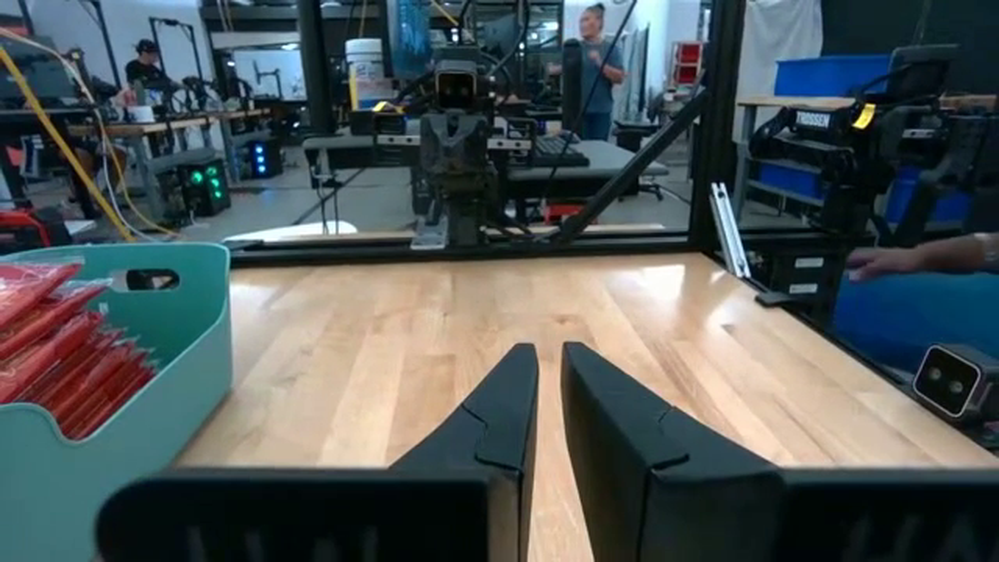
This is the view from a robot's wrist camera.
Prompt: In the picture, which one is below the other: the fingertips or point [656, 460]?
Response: point [656, 460]

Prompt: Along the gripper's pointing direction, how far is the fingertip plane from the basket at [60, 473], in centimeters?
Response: 9.9 cm

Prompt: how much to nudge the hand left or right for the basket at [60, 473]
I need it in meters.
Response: 0.225 m to the left

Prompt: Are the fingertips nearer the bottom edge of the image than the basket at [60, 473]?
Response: no

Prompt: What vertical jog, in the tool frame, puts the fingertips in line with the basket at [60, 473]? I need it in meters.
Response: 0.113 m down

